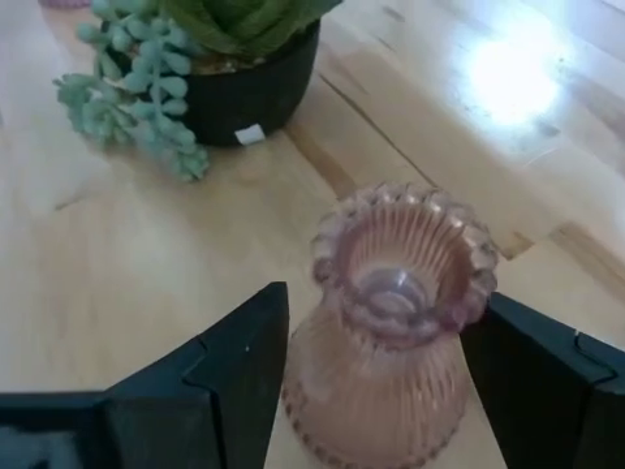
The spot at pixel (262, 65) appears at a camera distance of 0.178 m.
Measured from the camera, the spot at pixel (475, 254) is 0.086 m away.
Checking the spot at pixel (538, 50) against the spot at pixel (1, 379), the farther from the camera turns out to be the spot at pixel (538, 50).
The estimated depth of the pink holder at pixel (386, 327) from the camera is 0.083 m.
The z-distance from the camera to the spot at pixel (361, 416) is 0.117 m.
